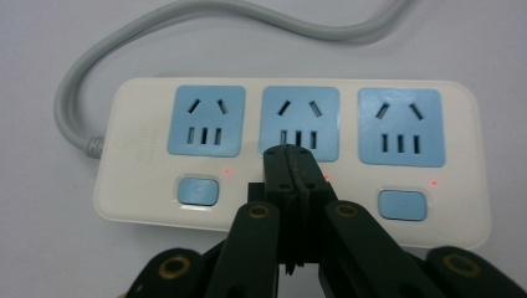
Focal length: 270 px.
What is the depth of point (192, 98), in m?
0.127
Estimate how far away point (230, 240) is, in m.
0.060
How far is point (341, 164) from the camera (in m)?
0.111
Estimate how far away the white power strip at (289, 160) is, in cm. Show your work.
Real span ≈ 16.3 cm
Endpoints: (103, 156), (483, 165)
Apparent span = √((483 − 103)² + (165 − 156)²) = 380 px
Distance from the camera = focal length × real span ÷ apparent span = 270 × 16.3 ÷ 380 = 11.6 cm
